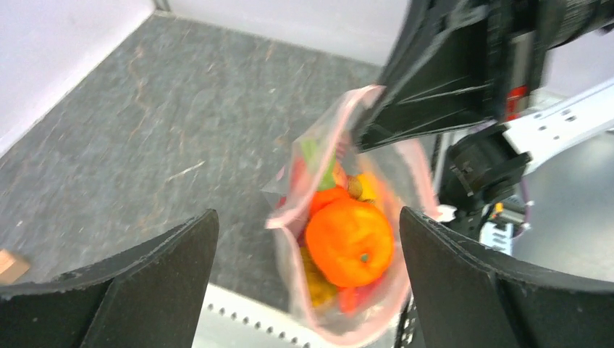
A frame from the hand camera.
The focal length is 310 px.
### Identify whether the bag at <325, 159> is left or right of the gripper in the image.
Right

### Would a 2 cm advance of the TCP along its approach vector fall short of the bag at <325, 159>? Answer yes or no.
Yes

